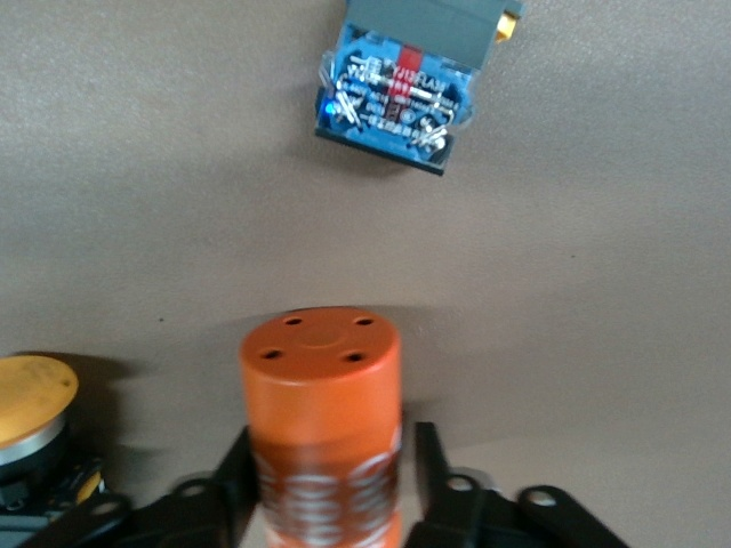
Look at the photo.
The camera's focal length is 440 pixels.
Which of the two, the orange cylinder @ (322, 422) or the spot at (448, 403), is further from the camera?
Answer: The spot at (448, 403)
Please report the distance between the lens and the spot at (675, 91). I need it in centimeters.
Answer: 12.8 centimeters
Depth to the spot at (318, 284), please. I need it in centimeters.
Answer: 14.3 centimeters
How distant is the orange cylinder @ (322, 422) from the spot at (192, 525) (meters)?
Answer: 0.035 meters
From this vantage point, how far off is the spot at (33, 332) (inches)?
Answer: 5.7 inches
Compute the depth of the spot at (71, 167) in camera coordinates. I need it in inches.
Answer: 5.0 inches
